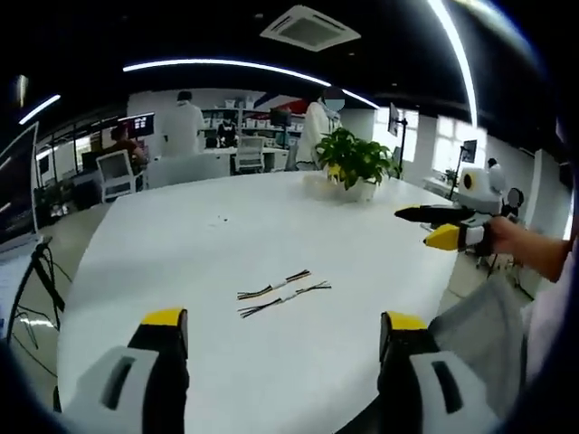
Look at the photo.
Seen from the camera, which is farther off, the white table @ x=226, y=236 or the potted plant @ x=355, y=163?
potted plant
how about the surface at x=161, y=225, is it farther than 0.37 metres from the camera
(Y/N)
Y
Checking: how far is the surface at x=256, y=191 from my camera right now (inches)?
35.1
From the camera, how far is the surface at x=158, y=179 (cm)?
90.7
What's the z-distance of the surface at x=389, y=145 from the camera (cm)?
496.5
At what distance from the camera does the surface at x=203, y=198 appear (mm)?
761
